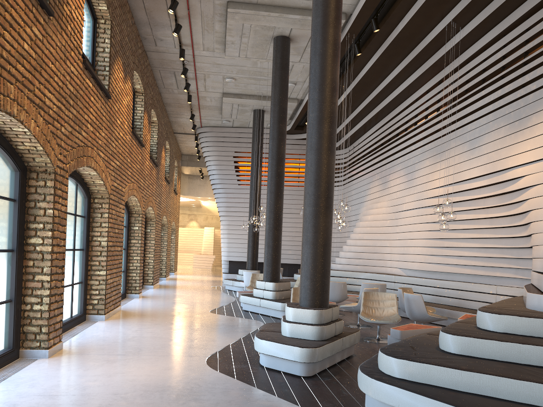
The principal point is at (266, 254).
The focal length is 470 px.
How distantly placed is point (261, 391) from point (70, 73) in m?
4.53

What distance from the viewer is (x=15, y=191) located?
528 cm

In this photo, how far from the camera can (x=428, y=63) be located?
9890mm

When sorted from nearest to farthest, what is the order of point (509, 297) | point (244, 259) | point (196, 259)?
point (509, 297) → point (244, 259) → point (196, 259)

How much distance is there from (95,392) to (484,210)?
24.3ft

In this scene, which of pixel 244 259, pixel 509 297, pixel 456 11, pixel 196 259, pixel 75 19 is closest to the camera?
pixel 75 19

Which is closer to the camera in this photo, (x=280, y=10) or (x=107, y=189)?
(x=107, y=189)

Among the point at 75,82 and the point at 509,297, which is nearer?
the point at 75,82

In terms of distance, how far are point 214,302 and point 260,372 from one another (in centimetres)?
660

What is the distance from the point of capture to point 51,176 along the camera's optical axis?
5485 millimetres

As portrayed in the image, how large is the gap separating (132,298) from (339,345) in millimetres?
7732

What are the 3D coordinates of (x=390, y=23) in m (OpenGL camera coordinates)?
(2.44, 4.53, -9.17)

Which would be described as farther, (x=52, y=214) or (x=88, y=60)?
(x=88, y=60)

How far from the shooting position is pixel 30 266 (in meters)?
5.49

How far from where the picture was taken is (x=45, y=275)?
217 inches

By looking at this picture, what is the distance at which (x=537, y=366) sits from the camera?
3.72 meters

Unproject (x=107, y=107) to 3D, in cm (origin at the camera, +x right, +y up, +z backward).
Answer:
(-268, 248, -791)

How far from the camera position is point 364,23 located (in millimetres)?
9216

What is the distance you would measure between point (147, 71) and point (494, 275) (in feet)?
31.1

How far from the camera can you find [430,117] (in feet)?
34.3

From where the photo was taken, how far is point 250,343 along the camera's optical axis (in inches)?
274

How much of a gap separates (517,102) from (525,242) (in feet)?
7.46

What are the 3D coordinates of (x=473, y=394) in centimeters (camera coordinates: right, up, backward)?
(156, -105, -352)
